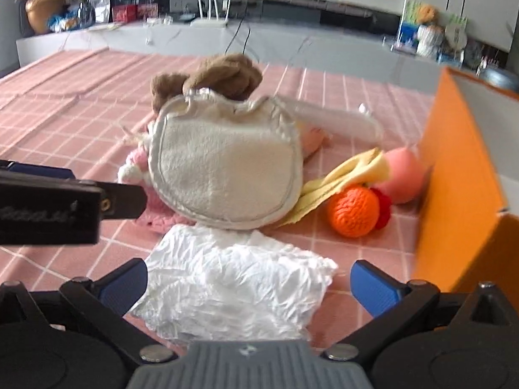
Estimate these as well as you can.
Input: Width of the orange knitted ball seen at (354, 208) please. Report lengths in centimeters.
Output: 4.2 centimeters
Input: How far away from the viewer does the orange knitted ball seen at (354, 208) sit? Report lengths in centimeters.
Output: 22.5 centimeters
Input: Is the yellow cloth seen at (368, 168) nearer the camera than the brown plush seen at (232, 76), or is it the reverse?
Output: the yellow cloth
